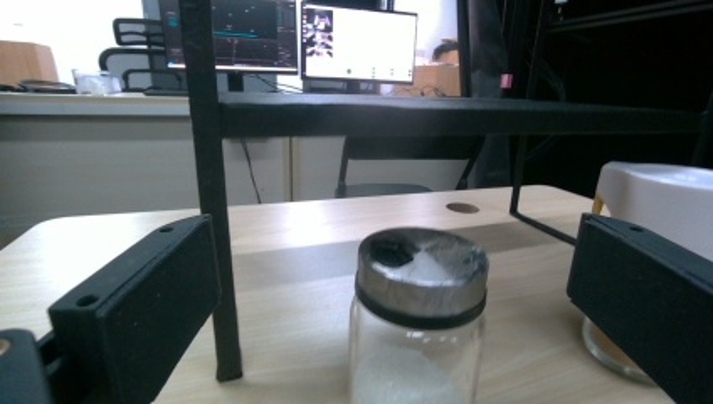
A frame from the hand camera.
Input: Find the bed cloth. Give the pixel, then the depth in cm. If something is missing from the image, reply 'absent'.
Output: absent
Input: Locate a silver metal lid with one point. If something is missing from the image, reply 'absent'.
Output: column 421, row 292
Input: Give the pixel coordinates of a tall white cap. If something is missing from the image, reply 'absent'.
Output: column 665, row 209
